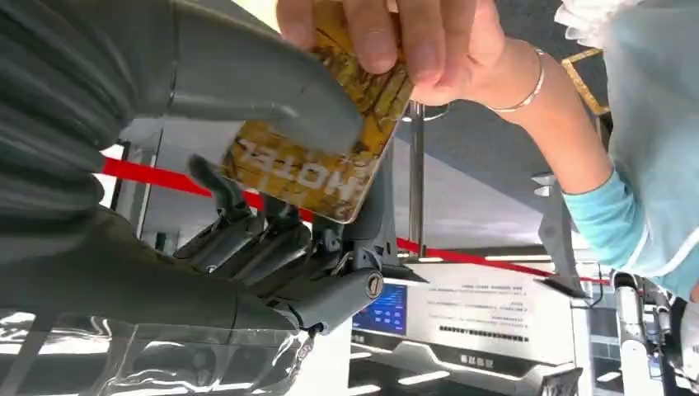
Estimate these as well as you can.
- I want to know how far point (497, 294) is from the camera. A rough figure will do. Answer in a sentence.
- From the viewpoint of this photo, point (497, 294) is 6.5 m away.
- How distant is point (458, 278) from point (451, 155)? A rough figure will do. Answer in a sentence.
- The vector from point (451, 155) to point (458, 278) has a length of 4.7 m.
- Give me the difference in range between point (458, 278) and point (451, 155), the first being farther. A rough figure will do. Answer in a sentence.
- The depth offset of point (458, 278) relative to point (451, 155) is 4.1 m.
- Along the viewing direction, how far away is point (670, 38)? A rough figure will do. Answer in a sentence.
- The distance between the lens and point (670, 38) is 0.5 m.
